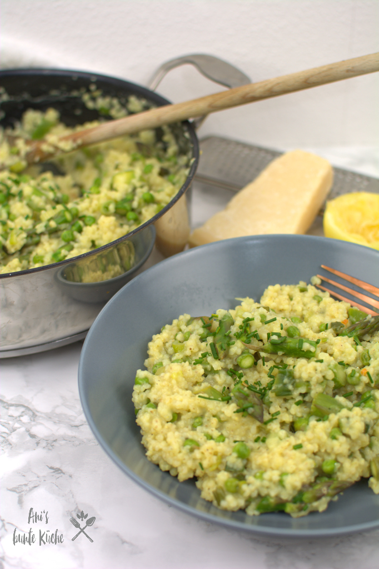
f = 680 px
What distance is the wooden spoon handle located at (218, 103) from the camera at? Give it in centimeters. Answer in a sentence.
The depth is 48.7 cm.
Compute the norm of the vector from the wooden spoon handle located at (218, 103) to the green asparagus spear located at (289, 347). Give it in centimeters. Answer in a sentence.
That's roughly 20.1 cm.
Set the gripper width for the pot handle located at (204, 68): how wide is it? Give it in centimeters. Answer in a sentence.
I'd put it at 7.6 cm.
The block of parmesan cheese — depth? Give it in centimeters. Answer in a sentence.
The block of parmesan cheese sits about 53.9 cm away.
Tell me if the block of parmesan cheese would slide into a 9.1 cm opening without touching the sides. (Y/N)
Y
